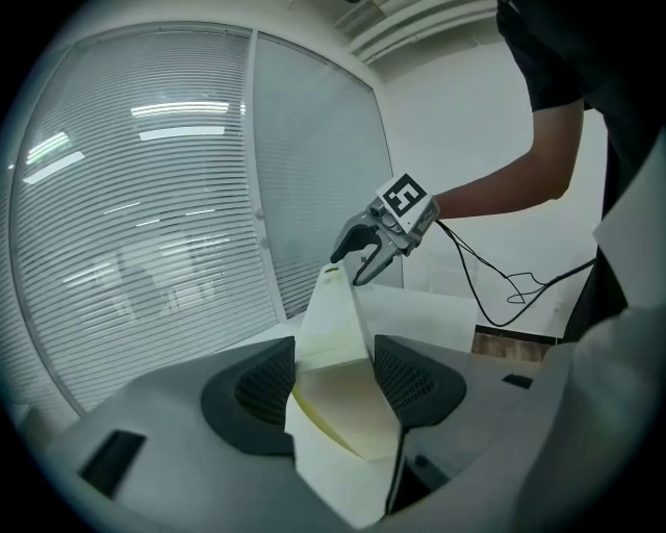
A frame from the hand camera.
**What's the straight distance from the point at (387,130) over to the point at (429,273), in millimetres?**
1240mm.

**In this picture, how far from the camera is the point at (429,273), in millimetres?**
1169mm.

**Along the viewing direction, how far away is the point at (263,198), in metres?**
0.52m.

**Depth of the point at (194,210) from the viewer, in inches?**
15in.

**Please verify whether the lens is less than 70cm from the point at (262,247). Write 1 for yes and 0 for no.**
1

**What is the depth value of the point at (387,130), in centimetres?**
103cm.

